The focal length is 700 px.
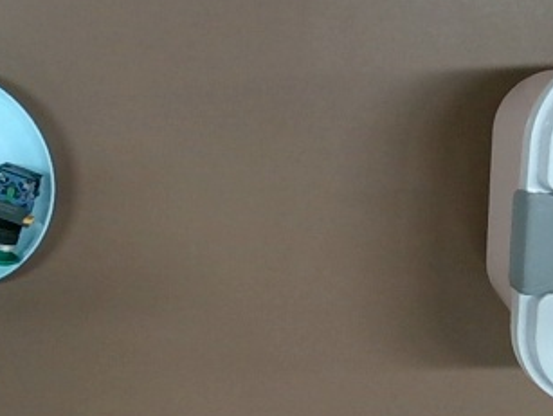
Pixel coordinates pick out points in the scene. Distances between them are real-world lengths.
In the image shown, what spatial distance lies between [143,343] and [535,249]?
1.097 feet

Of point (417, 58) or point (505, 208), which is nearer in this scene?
point (505, 208)

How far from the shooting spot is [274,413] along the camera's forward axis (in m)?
0.627

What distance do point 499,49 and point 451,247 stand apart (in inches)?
6.44

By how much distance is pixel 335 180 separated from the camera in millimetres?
582

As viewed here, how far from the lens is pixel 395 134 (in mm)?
575

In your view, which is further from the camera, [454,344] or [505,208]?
[454,344]

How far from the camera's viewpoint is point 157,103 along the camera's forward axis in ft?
1.835

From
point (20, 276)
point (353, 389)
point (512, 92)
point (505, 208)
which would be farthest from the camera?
point (353, 389)

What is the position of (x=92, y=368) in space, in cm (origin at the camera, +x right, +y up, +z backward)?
(-16.4, -14.3, -60.8)

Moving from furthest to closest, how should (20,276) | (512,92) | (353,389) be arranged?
1. (353,389)
2. (20,276)
3. (512,92)

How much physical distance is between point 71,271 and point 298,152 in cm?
21.8

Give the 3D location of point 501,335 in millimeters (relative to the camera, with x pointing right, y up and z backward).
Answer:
(193, -111, -620)

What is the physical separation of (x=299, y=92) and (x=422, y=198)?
13.4 cm

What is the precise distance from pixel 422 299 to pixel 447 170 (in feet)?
0.371

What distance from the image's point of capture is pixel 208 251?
58.9 cm

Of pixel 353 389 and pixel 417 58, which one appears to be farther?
pixel 353 389

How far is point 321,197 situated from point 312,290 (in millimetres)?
82

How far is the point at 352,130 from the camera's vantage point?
573 mm

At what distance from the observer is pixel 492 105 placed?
0.574 m

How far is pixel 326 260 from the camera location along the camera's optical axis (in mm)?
597

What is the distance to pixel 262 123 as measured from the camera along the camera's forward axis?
1.861ft

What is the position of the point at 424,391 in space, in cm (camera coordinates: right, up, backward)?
(13.0, -16.3, -62.9)
